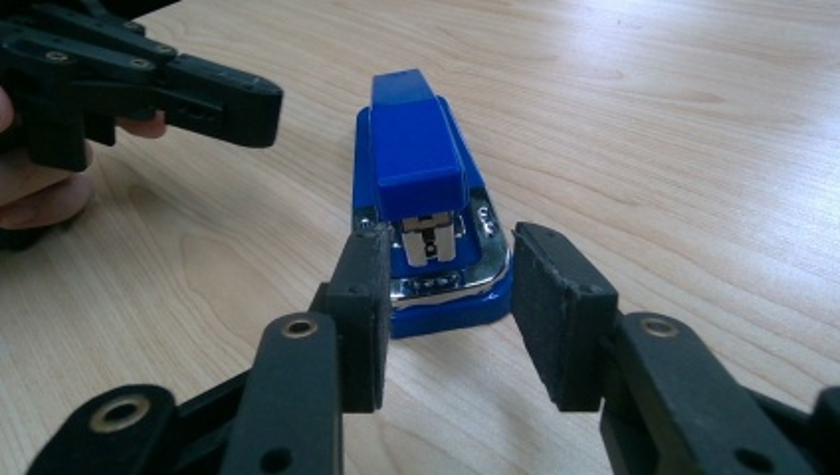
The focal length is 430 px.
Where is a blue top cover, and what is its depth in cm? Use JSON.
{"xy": [419, 173], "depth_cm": 11.0}
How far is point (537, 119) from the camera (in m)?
0.222
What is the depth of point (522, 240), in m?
0.093
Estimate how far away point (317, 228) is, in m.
0.186
